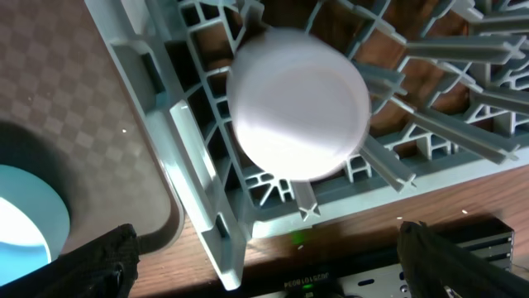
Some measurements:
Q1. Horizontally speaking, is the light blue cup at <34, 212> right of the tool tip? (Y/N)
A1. N.

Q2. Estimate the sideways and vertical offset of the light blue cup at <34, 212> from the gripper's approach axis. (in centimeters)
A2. Aligning the claw with the light blue cup at <34, 212> in the end effector's frame takes 17.0 cm to the left and 5.4 cm down.

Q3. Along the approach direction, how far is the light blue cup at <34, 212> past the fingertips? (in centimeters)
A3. The forward distance from the fingertips along the tool axis to the light blue cup at <34, 212> is 8.6 cm.

